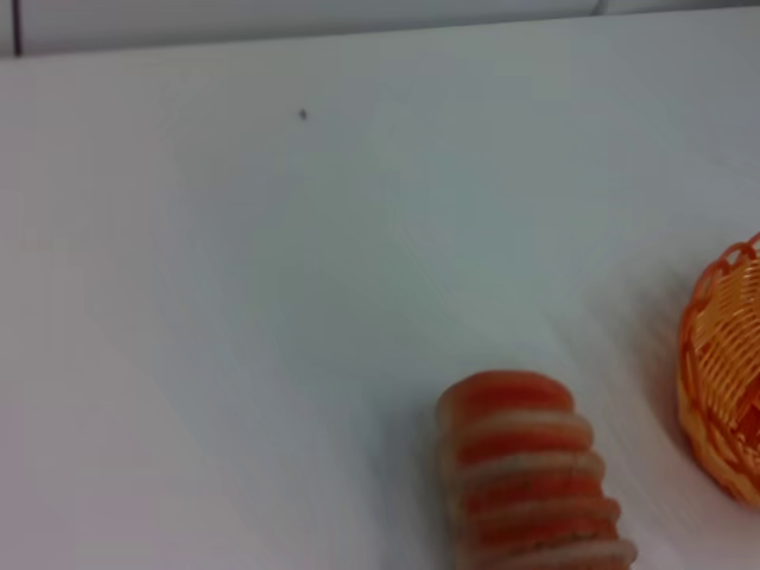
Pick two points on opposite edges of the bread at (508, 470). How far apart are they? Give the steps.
Physical size ≈ 5.7 cm
Edges: (439, 470), (603, 470)
Apparent size = 603 − 439 = 164 px
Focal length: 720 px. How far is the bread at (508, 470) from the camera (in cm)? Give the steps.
Distance from the camera = focal length × physical size ÷ apparent size = 720 × 5.7 ÷ 164 = 25.0 cm
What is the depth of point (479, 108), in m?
0.425
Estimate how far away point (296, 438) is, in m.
0.271
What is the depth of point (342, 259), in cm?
32.8
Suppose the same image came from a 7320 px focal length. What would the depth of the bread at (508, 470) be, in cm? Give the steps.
Distance from the camera = focal length × physical size ÷ apparent size = 7320 × 5.7 ÷ 164 = 254.4 cm
